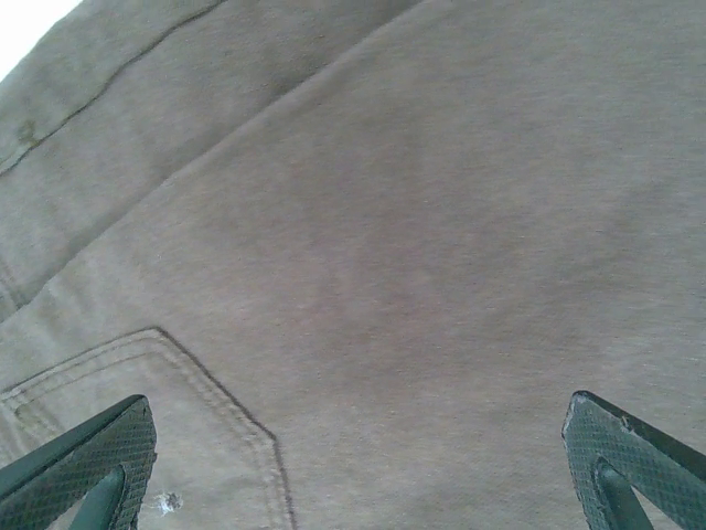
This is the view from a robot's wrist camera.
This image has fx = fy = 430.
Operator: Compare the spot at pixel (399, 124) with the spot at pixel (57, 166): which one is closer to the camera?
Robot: the spot at pixel (399, 124)
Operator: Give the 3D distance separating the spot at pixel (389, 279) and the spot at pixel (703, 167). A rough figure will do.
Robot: approx. 4 inches
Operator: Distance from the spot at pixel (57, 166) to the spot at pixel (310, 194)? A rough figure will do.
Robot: approx. 5 inches
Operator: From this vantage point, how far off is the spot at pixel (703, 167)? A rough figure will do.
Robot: approx. 5 inches
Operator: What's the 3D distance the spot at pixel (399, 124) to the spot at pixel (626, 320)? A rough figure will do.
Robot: approx. 4 inches
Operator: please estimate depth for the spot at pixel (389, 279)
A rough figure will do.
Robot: approx. 6 inches
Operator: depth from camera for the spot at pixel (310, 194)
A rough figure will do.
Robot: approx. 6 inches
